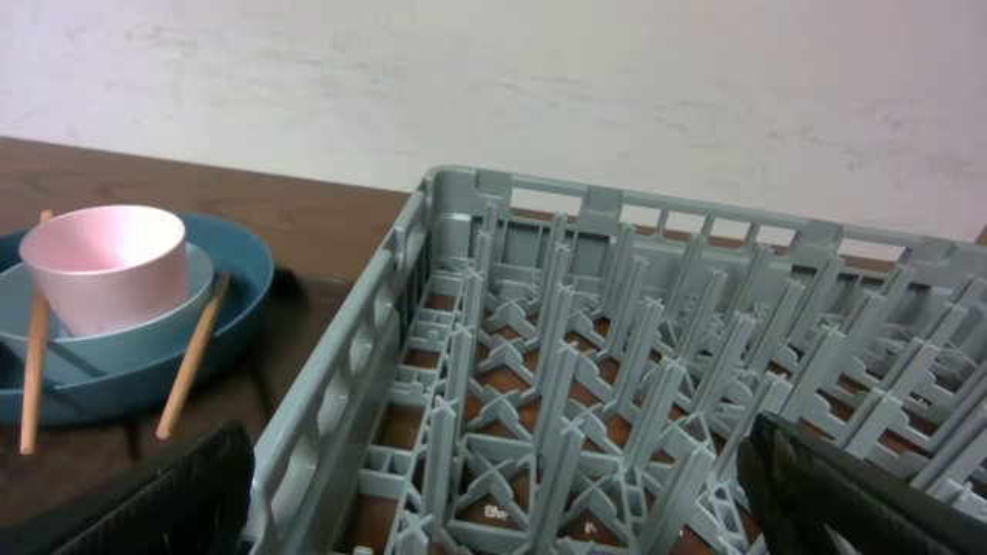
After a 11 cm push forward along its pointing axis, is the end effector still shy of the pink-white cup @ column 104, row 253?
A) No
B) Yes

B)

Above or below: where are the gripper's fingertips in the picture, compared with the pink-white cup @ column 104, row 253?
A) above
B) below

B)

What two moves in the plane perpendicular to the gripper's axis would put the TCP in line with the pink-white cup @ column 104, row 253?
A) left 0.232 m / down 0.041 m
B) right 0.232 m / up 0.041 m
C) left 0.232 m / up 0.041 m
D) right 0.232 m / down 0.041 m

A)

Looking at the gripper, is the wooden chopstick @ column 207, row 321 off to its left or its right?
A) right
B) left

B)

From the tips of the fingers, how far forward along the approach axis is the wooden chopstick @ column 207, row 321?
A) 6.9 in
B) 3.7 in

A)

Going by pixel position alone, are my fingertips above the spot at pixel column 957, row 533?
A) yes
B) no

A)

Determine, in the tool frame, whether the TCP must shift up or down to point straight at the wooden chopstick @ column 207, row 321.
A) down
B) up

A)

